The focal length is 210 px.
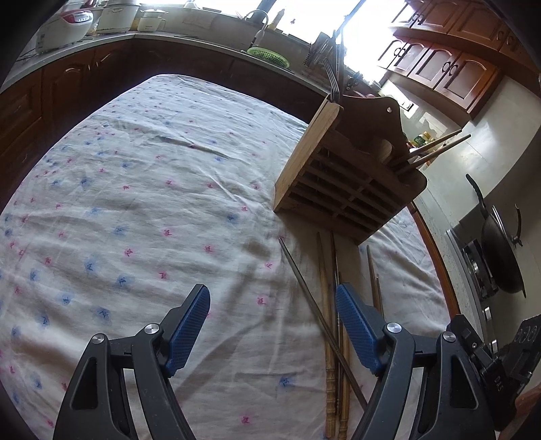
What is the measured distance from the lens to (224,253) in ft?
0.596

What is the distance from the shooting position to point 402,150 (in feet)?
0.742

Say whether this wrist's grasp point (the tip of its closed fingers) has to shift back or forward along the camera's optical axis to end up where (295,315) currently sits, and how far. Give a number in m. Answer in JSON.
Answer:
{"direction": "forward", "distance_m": 0.046}

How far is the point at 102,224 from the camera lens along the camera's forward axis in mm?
135

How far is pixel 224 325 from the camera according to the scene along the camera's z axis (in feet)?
0.472

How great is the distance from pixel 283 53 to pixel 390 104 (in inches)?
58.68

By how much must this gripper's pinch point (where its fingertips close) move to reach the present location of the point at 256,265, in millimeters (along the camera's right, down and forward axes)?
(-15, -3, 59)

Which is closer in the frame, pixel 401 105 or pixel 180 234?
pixel 180 234

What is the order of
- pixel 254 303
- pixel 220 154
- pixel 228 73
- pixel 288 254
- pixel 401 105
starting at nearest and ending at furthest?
pixel 254 303 < pixel 288 254 < pixel 220 154 < pixel 228 73 < pixel 401 105

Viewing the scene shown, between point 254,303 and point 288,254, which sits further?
point 288,254

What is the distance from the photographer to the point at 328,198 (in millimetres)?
229

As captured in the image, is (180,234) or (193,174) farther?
(193,174)

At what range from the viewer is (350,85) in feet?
4.108

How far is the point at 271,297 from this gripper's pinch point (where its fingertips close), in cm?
5.2

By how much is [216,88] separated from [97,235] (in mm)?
443

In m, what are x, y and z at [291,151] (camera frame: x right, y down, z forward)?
(0.033, -0.145, 0.363)

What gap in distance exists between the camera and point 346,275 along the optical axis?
23.8cm

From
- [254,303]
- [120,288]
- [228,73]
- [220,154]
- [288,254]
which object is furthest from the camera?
[228,73]

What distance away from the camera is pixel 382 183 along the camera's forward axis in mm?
204

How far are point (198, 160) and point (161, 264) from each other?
0.143 metres

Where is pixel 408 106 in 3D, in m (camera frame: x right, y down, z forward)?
(1.075, -0.987, 1.174)

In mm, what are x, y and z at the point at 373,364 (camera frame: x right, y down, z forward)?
(38, 51, 61)

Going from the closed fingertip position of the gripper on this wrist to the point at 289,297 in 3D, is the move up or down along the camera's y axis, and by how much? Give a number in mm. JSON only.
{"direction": "down", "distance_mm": 27}

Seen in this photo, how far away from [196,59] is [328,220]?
1.201 meters

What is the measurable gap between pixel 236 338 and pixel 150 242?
0.104 metres

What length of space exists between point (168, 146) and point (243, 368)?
25.4cm

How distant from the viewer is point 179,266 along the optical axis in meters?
0.153
